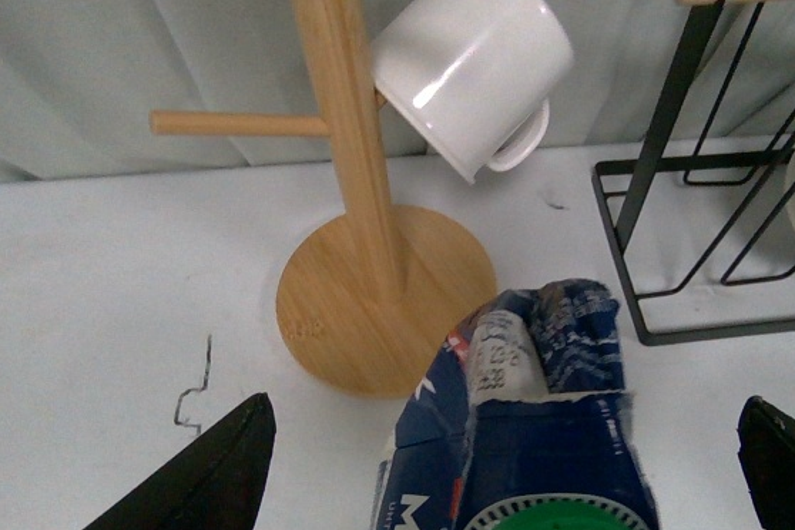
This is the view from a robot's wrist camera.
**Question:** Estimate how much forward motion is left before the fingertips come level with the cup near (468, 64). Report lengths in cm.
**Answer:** I'd say 14.2 cm.

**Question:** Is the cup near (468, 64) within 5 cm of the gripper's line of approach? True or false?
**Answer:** True

